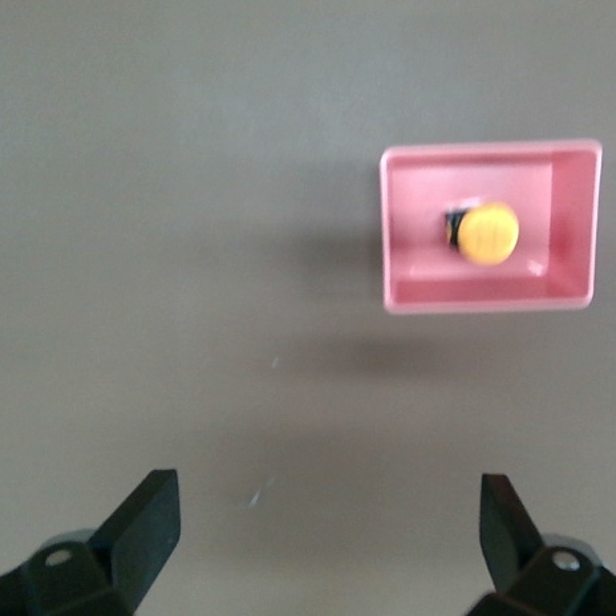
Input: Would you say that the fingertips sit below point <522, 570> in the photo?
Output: No.
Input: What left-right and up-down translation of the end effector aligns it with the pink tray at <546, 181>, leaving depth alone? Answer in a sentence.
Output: Along its own axes, the gripper should go toward the pink tray at <546, 181> by 15.4 centimeters to the right and 12.4 centimeters up.
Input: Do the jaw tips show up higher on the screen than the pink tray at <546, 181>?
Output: No.
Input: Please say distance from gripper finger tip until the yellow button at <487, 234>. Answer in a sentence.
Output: Distance from the claw tips to the yellow button at <487, 234> is estimated at 21.5 centimeters.
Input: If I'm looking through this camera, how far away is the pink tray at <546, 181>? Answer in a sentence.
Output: The pink tray at <546, 181> appears at a camera distance of 40.5 centimeters.
